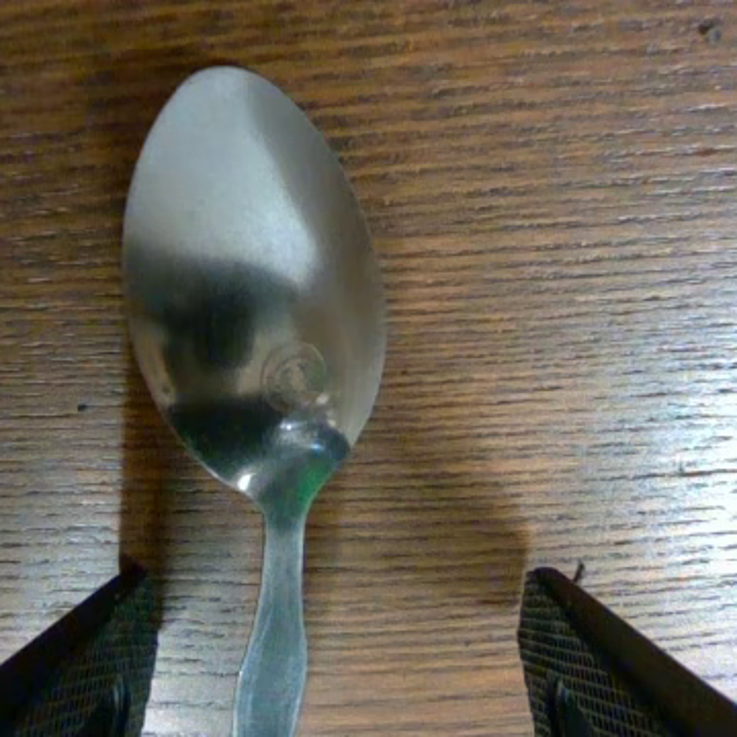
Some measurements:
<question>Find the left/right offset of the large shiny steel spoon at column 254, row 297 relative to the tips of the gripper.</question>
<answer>left by 0.7 centimeters</answer>
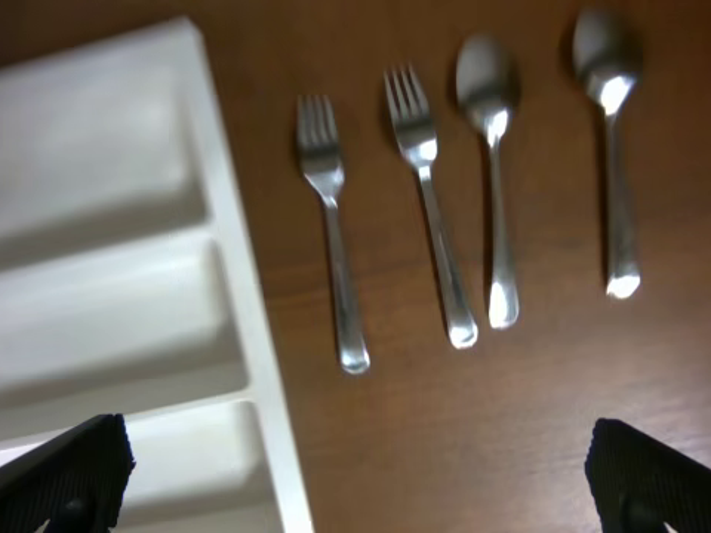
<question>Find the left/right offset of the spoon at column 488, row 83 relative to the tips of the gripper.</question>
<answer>right by 8.6 centimeters</answer>
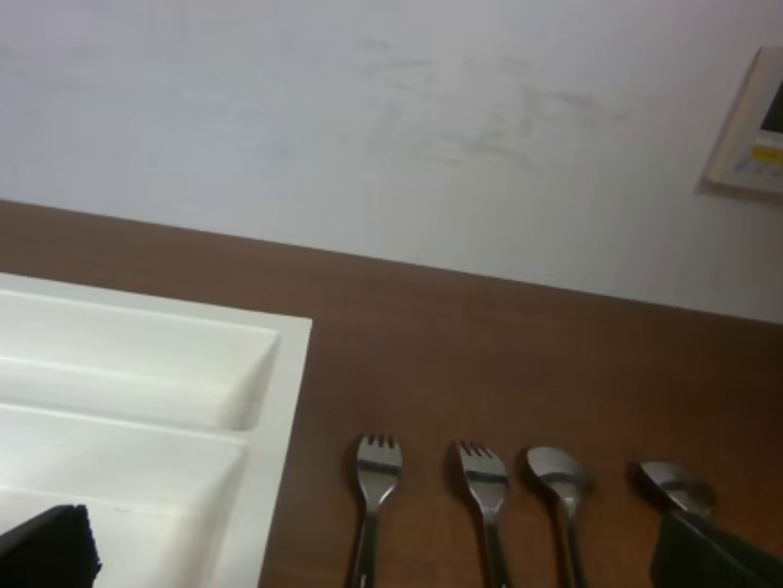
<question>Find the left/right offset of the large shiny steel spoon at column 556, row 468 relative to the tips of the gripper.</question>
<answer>right by 11.9 centimeters</answer>
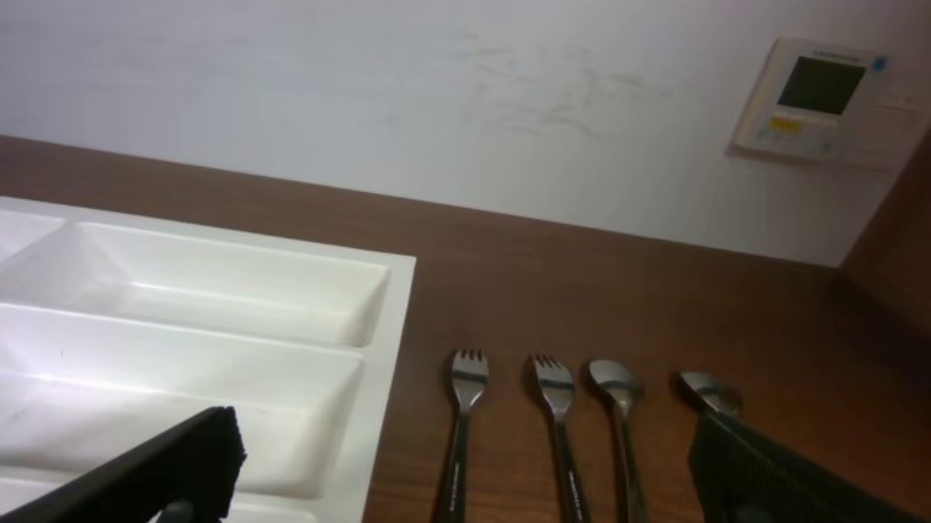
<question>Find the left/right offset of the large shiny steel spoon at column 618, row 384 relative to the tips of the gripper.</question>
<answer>right by 12.0 centimeters</answer>
